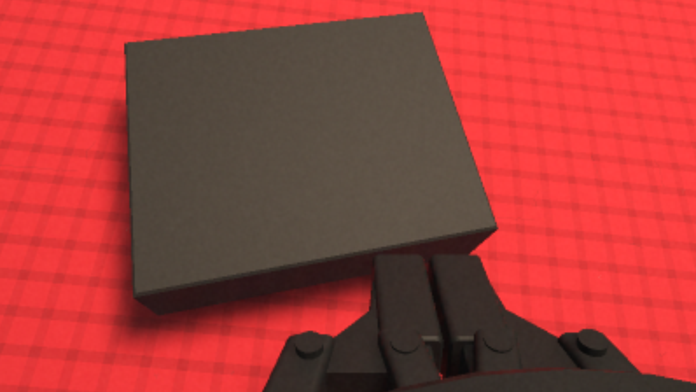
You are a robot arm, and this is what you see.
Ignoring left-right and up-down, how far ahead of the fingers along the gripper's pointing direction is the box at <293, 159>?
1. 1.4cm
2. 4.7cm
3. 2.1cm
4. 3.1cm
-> 2.
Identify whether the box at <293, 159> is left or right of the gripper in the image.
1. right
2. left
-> 2.
